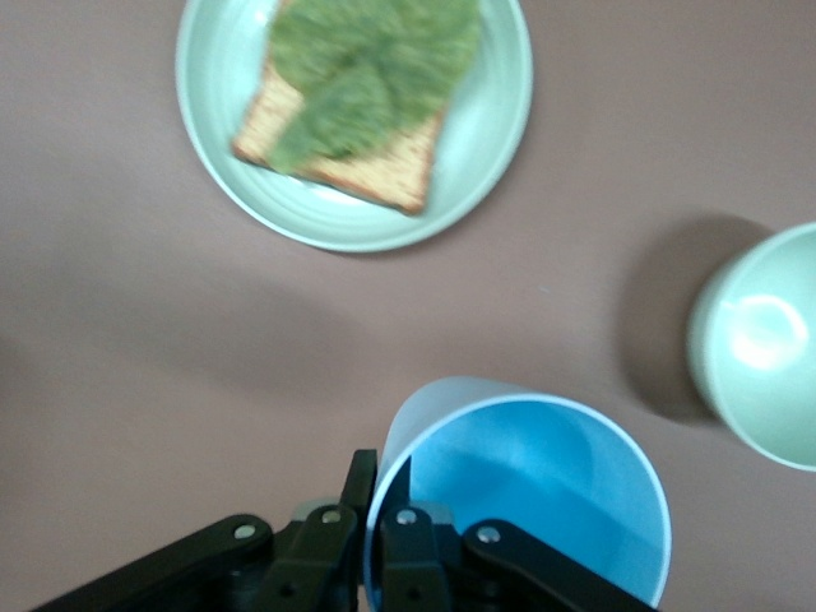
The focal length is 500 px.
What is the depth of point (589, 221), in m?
0.311
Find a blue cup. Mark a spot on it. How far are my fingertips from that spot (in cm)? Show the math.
Where the fingertips would meet: pixel (381, 498), depth ≈ 16.4 cm
Blue cup: pixel (525, 458), depth ≈ 19.1 cm
Ahead = object depth - fingertip depth = 19.1 - 16.4 = 2.7 cm
Right of the fingertips ≈ 5.4 cm
Down from the fingertips ≈ -0.5 cm
Total distance = √(ahead² + right² + down²) = √(2.7² + 5.4² + (-0.5)²) = 6.1 cm
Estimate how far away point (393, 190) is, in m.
0.286
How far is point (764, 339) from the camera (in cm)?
30.7
